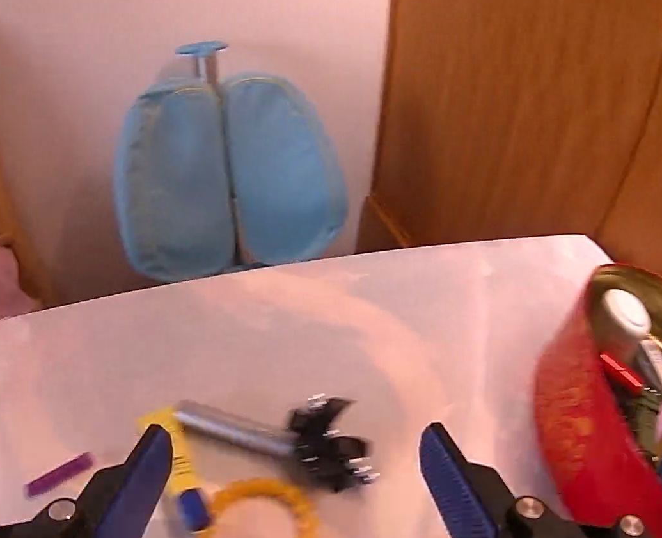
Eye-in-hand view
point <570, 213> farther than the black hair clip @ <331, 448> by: 31.8 centimeters
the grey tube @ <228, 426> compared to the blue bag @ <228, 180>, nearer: the grey tube
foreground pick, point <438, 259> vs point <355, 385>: point <355, 385>
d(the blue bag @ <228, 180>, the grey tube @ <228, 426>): 55.6 centimeters
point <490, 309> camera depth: 35.3 centimeters
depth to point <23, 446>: 20.7 centimeters
